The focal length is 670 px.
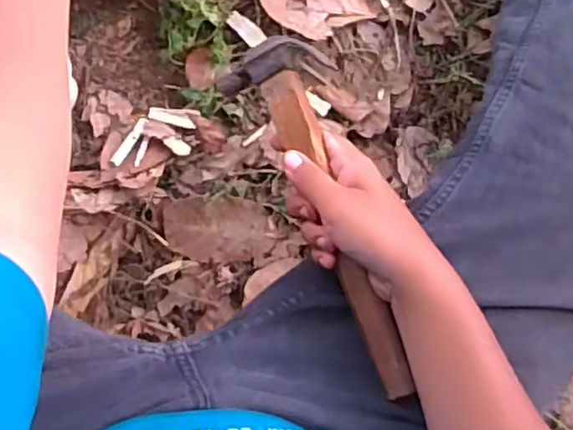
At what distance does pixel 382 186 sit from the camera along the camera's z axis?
1.551ft

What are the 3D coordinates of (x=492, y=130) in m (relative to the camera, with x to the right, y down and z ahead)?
(0.174, -0.072, 0.565)

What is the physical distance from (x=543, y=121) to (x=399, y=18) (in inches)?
9.22

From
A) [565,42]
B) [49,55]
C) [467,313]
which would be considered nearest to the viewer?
[49,55]

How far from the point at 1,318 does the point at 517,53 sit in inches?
19.70

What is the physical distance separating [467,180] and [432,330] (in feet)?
0.481

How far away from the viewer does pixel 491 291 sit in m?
0.506

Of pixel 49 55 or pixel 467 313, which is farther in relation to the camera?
pixel 467 313

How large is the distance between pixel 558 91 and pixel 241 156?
31.5cm

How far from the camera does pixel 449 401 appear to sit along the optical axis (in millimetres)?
452

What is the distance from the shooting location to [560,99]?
56.4 cm

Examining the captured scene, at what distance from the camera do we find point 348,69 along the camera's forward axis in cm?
72.3

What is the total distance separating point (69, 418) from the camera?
1.253 feet

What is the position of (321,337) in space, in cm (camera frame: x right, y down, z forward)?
(2.5, 8.8, 49.6)

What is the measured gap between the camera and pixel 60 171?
0.355 metres

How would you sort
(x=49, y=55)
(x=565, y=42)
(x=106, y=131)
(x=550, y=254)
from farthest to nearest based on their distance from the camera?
(x=106, y=131) → (x=565, y=42) → (x=550, y=254) → (x=49, y=55)

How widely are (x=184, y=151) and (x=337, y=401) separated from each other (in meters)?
0.322

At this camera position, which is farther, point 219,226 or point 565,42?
point 219,226

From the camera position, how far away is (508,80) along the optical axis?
0.590 meters

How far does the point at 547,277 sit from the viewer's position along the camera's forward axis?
49.5cm

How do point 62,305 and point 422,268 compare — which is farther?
point 62,305

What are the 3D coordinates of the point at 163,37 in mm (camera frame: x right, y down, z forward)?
(-128, -185, 684)

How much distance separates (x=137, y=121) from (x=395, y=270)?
0.362 m
